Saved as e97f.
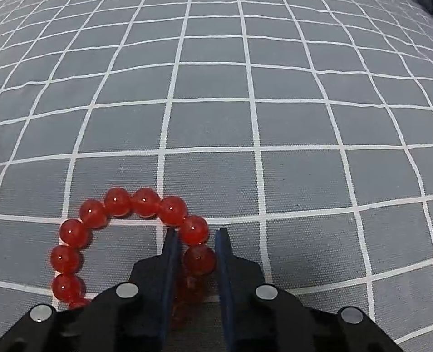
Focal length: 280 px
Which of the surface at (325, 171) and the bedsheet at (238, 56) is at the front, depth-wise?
surface at (325, 171)

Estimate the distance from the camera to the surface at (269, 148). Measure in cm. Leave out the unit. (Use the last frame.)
14.8

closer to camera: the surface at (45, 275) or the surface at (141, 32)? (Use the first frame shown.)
surface at (45, 275)

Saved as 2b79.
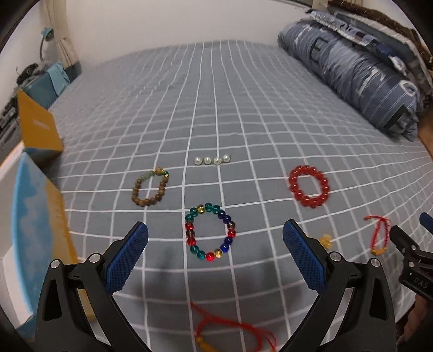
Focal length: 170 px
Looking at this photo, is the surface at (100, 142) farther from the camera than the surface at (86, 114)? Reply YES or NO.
NO

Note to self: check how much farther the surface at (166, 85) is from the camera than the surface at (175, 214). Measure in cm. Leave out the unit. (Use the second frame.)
29.0

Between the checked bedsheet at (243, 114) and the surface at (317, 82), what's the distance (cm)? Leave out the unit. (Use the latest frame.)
55.0

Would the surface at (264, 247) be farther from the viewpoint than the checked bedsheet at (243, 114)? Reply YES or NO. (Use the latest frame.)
NO

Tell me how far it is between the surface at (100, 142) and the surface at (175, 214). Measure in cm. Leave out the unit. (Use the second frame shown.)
26.3

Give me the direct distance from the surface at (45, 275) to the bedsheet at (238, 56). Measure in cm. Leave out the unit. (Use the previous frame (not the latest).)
18.5

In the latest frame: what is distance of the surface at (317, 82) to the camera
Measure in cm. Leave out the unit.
56.9

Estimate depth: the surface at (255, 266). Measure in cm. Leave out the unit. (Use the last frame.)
16.1

